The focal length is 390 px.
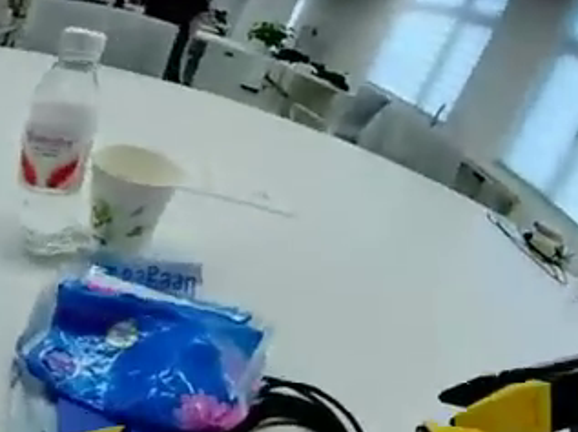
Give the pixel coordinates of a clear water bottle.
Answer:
[61, 144]

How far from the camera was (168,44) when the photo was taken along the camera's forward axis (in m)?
1.012

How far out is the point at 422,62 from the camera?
3.577 metres

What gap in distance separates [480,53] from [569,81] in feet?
3.229

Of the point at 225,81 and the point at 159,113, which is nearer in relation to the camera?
the point at 159,113

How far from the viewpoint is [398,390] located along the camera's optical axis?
12.24 inches

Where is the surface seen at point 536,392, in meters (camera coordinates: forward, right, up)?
(0.132, 0.112, -0.074)

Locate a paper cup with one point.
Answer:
[128,199]

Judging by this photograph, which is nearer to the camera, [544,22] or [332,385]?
[332,385]

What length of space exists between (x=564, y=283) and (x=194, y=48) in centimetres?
298.1

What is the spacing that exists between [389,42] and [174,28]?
381.1 cm

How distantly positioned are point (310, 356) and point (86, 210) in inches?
9.99

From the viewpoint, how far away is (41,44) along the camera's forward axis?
2.808 ft

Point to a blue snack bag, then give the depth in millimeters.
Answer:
(143, 360), 198 millimeters

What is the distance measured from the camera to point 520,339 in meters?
0.526

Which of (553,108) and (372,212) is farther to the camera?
(553,108)

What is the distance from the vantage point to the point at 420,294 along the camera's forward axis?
49.7cm

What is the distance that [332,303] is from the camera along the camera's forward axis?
1.272 feet

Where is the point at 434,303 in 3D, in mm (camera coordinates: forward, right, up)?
(489, 200, -115)

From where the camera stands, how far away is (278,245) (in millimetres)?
444
